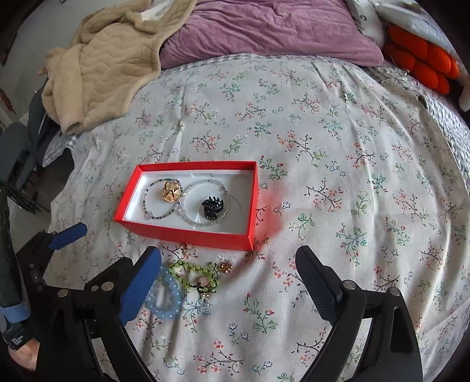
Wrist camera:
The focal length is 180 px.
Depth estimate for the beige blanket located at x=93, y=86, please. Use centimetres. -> Close to 48cm.
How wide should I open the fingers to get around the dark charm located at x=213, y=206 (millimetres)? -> That'd be about 24mm.
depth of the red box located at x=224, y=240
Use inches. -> About 8in.
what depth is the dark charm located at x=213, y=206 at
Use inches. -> That's 9in.
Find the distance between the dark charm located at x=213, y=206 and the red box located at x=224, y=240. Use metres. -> Close to 0.04m.
